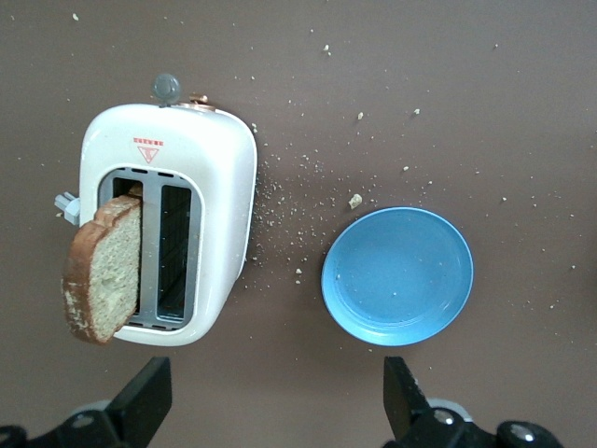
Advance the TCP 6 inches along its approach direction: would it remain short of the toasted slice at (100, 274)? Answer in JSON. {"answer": false}
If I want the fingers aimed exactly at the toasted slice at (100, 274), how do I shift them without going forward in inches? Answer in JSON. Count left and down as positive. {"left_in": 5.4, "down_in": -0.8}
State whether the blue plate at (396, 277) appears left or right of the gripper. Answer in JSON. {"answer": "right"}
